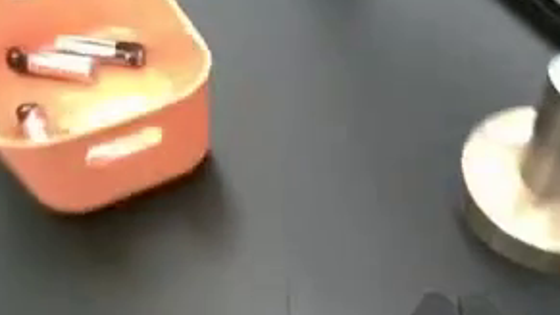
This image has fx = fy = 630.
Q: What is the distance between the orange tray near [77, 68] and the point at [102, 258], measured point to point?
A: 13 centimetres
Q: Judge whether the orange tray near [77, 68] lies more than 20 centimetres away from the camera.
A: yes
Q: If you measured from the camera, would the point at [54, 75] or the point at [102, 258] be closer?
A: the point at [102, 258]
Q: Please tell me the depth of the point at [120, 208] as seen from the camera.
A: 34 centimetres
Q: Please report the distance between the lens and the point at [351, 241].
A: 31 centimetres
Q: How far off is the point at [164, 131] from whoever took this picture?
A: 32 centimetres
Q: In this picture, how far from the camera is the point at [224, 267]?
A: 31 centimetres
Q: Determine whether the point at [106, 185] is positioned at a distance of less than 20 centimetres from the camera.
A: no
